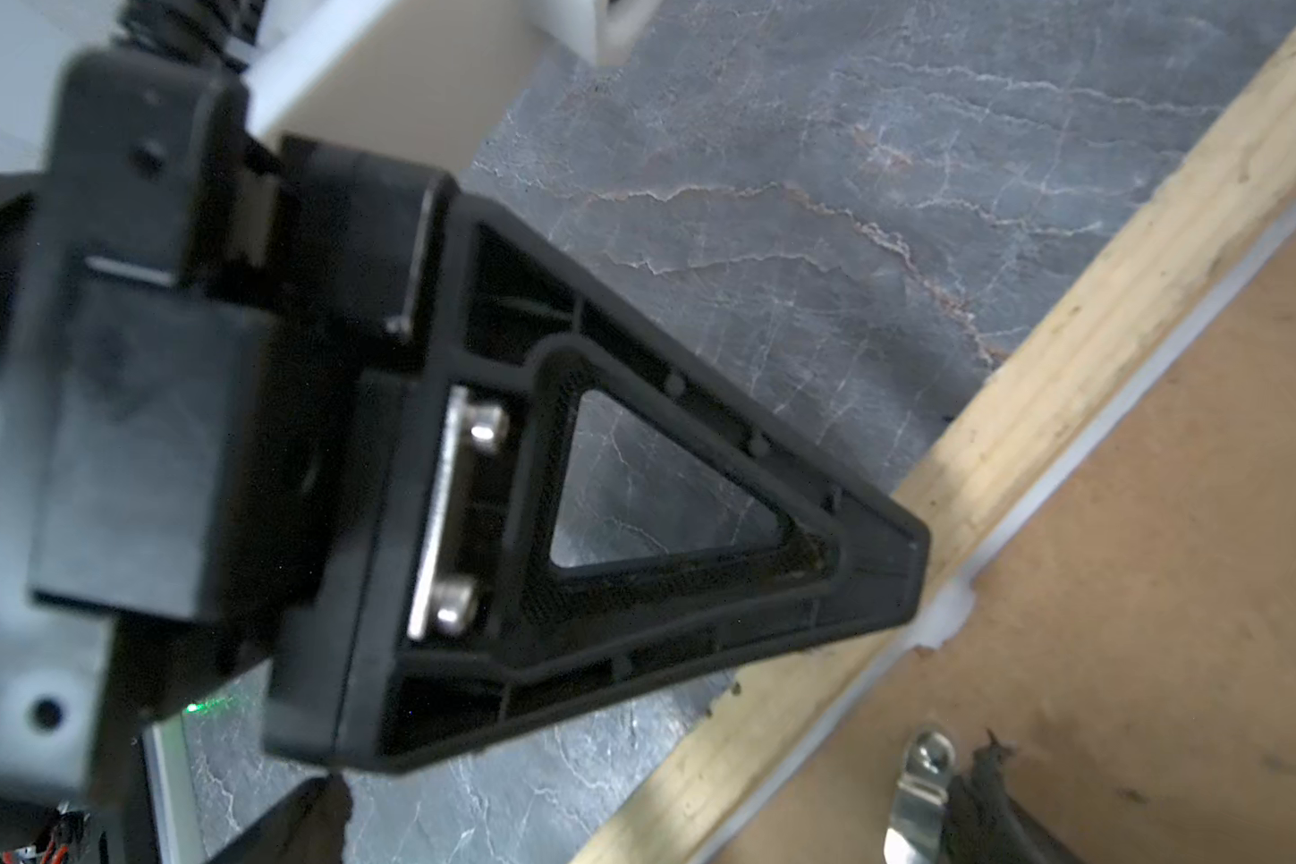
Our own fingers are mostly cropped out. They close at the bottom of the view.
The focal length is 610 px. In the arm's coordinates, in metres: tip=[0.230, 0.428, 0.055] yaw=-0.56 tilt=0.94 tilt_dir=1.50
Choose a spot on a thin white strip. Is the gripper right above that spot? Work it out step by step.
Thin white strip: at (1078, 461)
Going straight down, the gripper lands at: (707, 791)
Gap right in the picture ≈ 0.067 m
Gap up in the picture ≈ 0.051 m
Picture right, in the arm's axes = (cos(yaw), sin(yaw)) = (cos(-0.56), sin(-0.56)) = (0.847, -0.531)
Picture up, in the arm's axes = (-sin(yaw), cos(yaw)) = (0.531, 0.847)
Move = gap right × picture right + gap up × picture up = 0.067 × (0.847, -0.531) + 0.051 × (0.531, 0.847) = (0.084, 0.008) m
New position = tip + move = (0.230, 0.428) + (0.084, 0.008) = (0.314, 0.436) m
Distance to move = √(0.084² + 0.008²) = 0.084 m
Lined up (within 0.02 m)? 0.084 ≥ 0.02, so no
